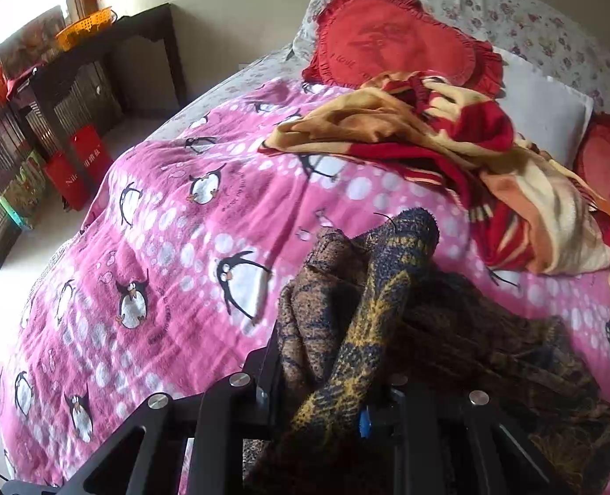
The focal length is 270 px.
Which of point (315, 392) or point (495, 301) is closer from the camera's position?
point (315, 392)

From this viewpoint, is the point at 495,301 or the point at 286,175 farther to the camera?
the point at 286,175

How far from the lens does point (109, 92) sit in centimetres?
142.3

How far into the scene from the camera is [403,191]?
0.713ft

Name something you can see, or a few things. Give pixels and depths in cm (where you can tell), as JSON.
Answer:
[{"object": "white pillow", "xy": [542, 105]}, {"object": "blanket", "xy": [155, 263], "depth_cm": 22.4}, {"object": "dark table", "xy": [102, 48]}]

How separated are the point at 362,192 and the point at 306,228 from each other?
0.057 meters

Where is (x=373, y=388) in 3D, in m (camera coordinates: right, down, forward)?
(0.021, 0.043, 0.073)

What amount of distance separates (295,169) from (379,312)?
184mm

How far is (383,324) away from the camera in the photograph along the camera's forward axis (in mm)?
80

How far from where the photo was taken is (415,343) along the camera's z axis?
5.51 inches

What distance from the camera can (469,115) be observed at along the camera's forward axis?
187 mm

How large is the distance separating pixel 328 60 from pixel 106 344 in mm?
637

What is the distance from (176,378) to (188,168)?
21.2 cm

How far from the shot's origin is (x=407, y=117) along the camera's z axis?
0.216 metres

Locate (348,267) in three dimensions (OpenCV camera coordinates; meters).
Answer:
(0.019, 0.009, 0.114)

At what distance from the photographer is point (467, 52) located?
0.358m

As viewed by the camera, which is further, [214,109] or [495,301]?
[214,109]

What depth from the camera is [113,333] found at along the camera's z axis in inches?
7.57
